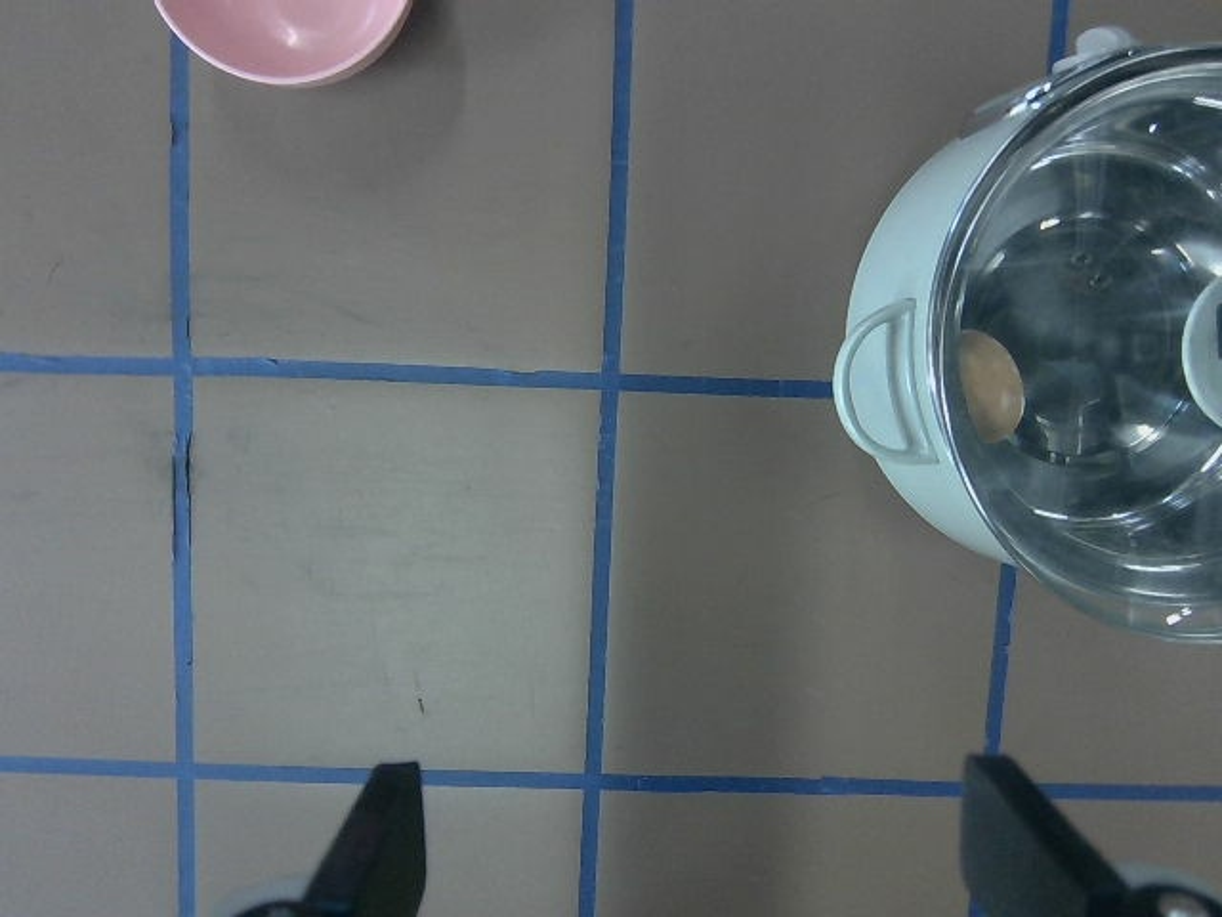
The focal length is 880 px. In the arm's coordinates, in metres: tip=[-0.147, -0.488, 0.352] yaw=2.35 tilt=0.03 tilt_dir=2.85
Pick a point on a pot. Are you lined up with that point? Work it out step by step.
Pot: at (1028, 377)
Spot straight below the gripper: (624, 503)
Error right in the picture: about 0.216 m
Error up in the picture: about 0.072 m
Picture right, in the arm's axes = (cos(yaw), sin(yaw)) = (cos(2.35), sin(2.35)) = (-0.703, 0.711)
Picture up, in the arm's axes = (-sin(yaw), cos(yaw)) = (-0.711, -0.703)
Move = error right * picture right + error up * picture up = 0.216 * (-0.703, 0.711) + 0.072 * (-0.711, -0.703) = (-0.203, 0.103) m
New position = tip + move = (-0.147, -0.488) + (-0.203, 0.103) = (-0.350, -0.385) m
Distance to move = sqrt((-0.203)^2 + 0.103^2) = 0.228 m
Lined up (within 0.02 m)? 0.228 >= 0.02, so no
